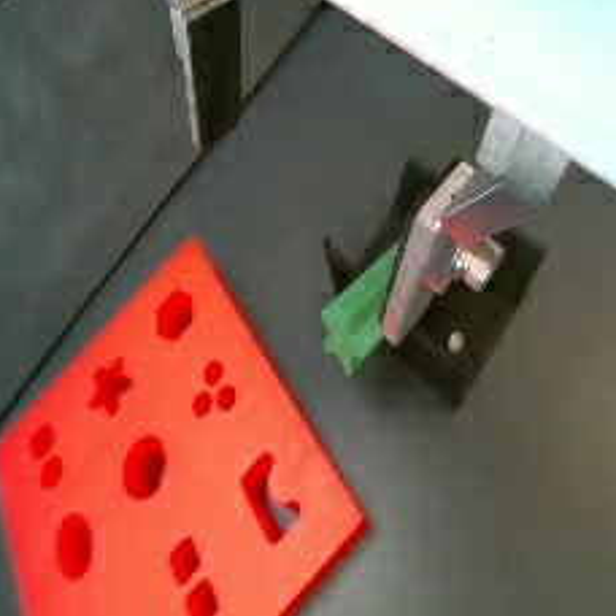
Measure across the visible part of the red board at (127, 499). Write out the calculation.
Actual span ≈ 23.8 cm
Edges: (16, 567), (291, 400)
Span in the image = √((291 - 16)² + (567 - 400)²) = 322 px
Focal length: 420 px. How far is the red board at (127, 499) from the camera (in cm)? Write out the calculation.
Depth = focal length × actual span / span in the image = 420 × 23.8 / 322 = 31.0 cm
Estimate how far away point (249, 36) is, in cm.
47.9
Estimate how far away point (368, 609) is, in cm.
29.5
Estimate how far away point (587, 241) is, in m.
0.334
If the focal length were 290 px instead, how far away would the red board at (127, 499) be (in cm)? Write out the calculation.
Depth = focal length × actual span / span in the image = 290 × 23.8 / 322 = 21.4 cm
